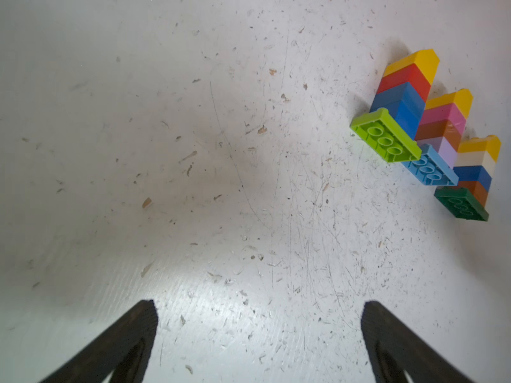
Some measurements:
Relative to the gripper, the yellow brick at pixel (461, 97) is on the right.
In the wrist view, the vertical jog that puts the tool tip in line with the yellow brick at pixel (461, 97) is 7 centimetres up.
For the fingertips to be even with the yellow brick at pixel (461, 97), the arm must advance 18 centimetres.
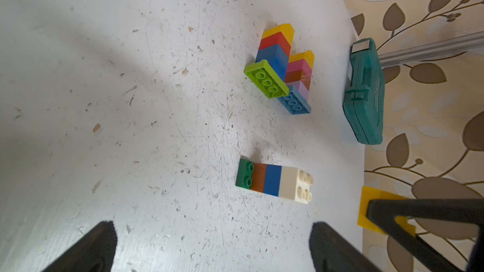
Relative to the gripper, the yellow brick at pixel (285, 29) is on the right.
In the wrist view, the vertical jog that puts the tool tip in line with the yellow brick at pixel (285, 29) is 7 centimetres up.
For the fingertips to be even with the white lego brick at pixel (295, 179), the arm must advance 10 centimetres.
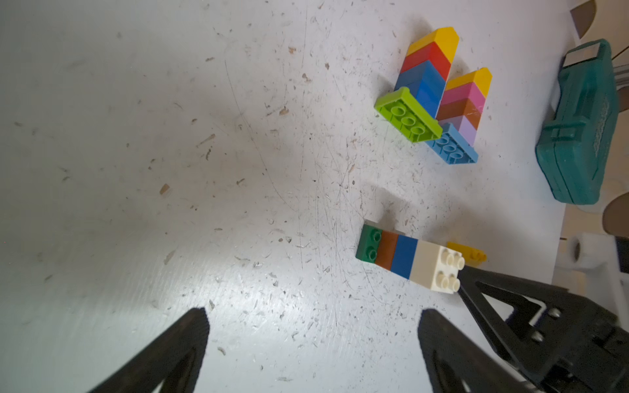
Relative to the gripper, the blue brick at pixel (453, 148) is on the right.
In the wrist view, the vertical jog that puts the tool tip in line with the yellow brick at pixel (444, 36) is 12 centimetres up.
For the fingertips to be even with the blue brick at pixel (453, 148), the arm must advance 18 centimetres.
